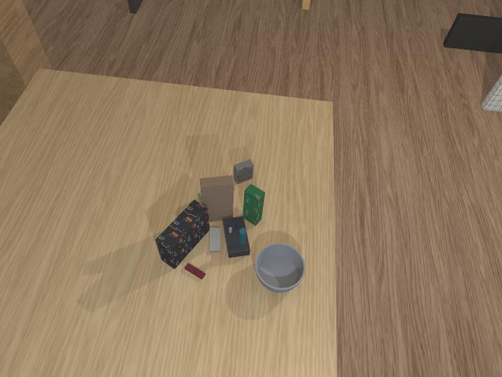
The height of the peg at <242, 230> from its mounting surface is 6.2 cm.
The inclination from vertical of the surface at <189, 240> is 0 deg.
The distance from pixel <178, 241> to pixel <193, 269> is 11.0 cm.
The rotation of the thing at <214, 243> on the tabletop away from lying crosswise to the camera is 87 deg.
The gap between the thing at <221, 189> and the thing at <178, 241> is 0.9 cm.
